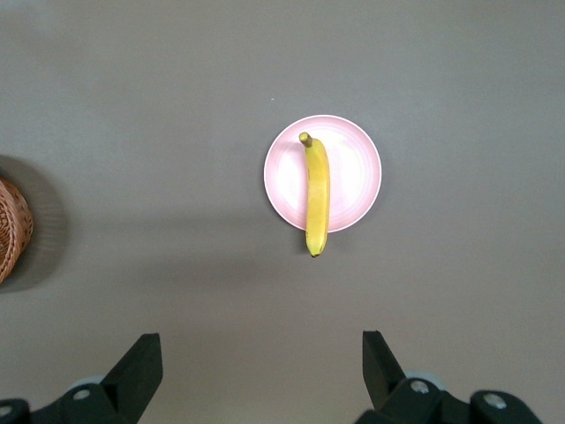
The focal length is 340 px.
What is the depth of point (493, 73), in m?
0.566
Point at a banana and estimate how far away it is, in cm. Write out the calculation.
Pixel: (315, 195)
Endpoints: (313, 138), (321, 253)
Size in the image = √((321 - 313)² + (253 - 138)²) = 115 px
True size ≈ 18.0 cm
Depth = focal length · true size / size in the image = 340 · 18.0 / 115 = 53.2 cm
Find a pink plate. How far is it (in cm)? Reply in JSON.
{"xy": [357, 169], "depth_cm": 58.1}
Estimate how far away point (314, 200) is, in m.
0.546
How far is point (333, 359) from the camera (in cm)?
63.8
